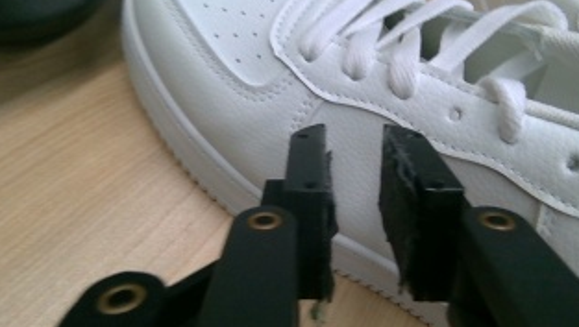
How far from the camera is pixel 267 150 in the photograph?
0.139 m

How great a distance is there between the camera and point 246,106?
5.45 inches

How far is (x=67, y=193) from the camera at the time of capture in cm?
16.1

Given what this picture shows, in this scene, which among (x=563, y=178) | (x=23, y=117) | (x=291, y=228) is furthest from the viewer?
(x=23, y=117)

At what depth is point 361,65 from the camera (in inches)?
4.85

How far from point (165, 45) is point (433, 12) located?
9.5 centimetres

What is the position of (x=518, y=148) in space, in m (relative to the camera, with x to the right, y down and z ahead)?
(0.062, -0.004, 0.104)

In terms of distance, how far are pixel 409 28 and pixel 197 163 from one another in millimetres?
94

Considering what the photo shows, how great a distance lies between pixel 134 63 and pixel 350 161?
0.100m

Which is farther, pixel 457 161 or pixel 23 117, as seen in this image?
pixel 23 117

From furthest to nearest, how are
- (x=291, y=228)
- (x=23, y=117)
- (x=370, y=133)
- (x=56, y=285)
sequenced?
(x=23, y=117), (x=56, y=285), (x=370, y=133), (x=291, y=228)

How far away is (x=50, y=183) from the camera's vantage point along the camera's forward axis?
0.161 metres

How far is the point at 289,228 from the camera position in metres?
0.071

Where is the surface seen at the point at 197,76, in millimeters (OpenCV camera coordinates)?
(-32, -31, 143)

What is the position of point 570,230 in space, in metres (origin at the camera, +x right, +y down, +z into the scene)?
(0.075, 0.018, 0.102)

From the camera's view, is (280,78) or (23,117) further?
(23,117)

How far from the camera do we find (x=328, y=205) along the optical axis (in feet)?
0.273

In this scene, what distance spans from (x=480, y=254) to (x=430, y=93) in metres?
0.063

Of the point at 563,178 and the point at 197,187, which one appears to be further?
the point at 197,187

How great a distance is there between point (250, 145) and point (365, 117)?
0.041 meters

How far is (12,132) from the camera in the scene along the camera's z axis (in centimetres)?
16.6

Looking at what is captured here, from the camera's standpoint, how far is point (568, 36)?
0.117m
